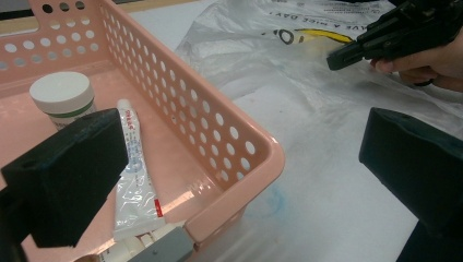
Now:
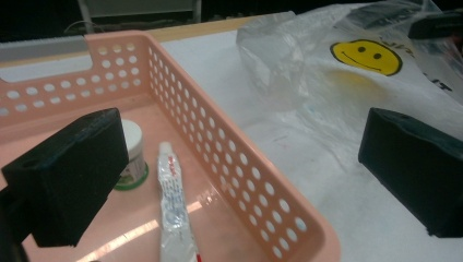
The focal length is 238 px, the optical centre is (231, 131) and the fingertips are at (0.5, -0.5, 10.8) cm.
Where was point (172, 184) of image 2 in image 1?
[128, 136]
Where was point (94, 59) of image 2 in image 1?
[39, 19]
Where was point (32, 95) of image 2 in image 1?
out of view
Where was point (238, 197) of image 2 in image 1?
[198, 141]
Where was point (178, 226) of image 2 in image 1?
[134, 174]
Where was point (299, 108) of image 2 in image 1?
[267, 66]
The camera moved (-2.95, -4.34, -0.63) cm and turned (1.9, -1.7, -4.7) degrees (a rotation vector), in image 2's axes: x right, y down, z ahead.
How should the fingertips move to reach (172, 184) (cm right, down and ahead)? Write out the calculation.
Same point in image 1: (128, 136)
Lens distortion: small
Corrected for the turn = (128, 136) rotated by (-1.9, 1.7, 4.7) degrees = (136, 136)
Disparity in y = 136 - 184 = -48 px
Pixels from centre = 136 - 131 = 5 px
Depth = (focal length * move down - pixels from centre * move ahead) / disparity = (238 * (-4.34) - 5 * (-0.63)) / (-48) = (-1032.92 - (-3.15)) / (-48) = -1029.77 / (-48) = 21.5 cm
Right of the camera = (x - centre x) * depth / focal length = (172 - 231) * 21.5 / 238 = -5.3 cm
Down from the camera = (y - centre y) * depth / focal length = (184 - 131) * 21.5 / 238 = 4.8 cm
Offset = (right, down, depth) - fingertips = (-5.3, 4.8, 21.5) - (0.5, -0.5, 10.8) = (-5.8, 5.3, 10.7) cm
Would closing now pinch that exact spot? no
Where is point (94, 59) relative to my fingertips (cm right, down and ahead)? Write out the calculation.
Same point in image 1: (39, 19)
Lens distortion: small
Corrected for the turn = (39, 19) rotated by (-1.9, 1.7, 4.7) degrees = (62, 16)
Disparity in y = 16 - 59 = -43 px
Pixels from centre = 16 - 131 = -115 px
Depth = (focal length * move down - pixels from centre * move ahead) / disparity = (238 * (-4.34) - (-115) * (-0.63)) / (-43) = (-1032.92 - 72.45) / (-43) = -1105.37 / (-43) = 25.7 cm
Right of the camera ≈ -15.0 cm
Down from the camera ≈ -7.8 cm
Offset = (right, down, depth) - fingertips = (-15.0, -7.8, 25.7) - (0.5, -0.5, 10.8) = (-15.5, -7.3, 14.9) cm
Would closing now pinch that exact spot? no
